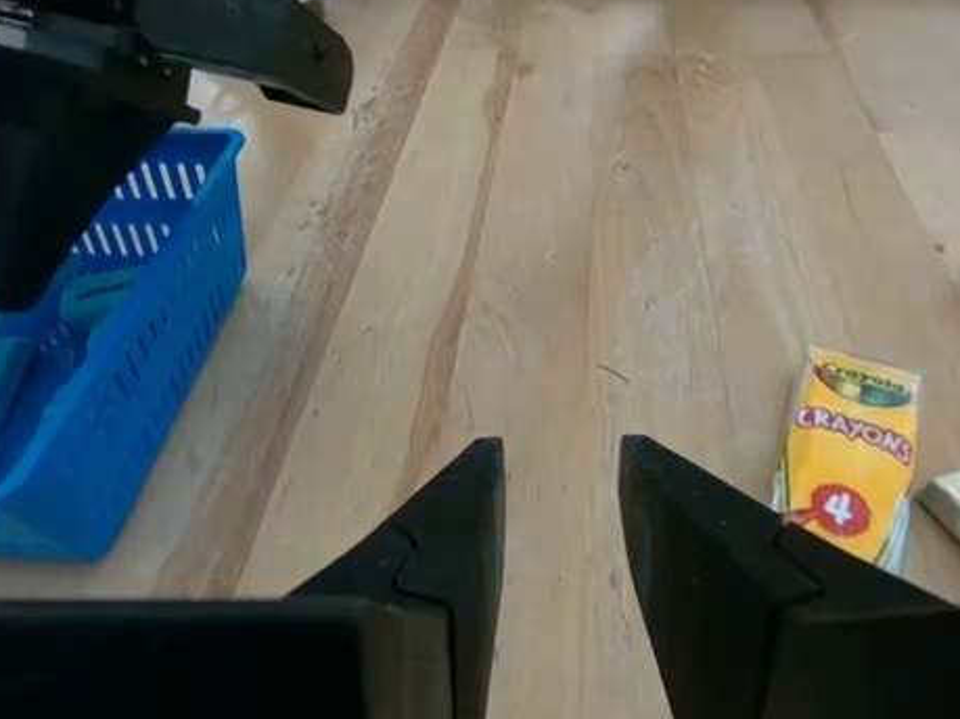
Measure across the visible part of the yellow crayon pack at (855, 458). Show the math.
Real size ~ 3.6 cm
Edge pixels: (784, 445), (915, 470)
Size in pixels = sqrt((915 - 784)**2 + (470 - 445)**2) = 133 px
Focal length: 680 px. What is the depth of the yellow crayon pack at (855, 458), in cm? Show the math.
Depth = focal length * real size / size in pixels = 680 * 3.6 / 133 = 18.4 cm
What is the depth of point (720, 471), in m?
0.21
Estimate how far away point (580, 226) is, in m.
0.30
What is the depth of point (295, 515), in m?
0.20
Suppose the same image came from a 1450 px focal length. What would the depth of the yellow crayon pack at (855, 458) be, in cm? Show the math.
Depth = focal length * real size / size in pixels = 1450 * 3.6 / 133 = 39.2 cm
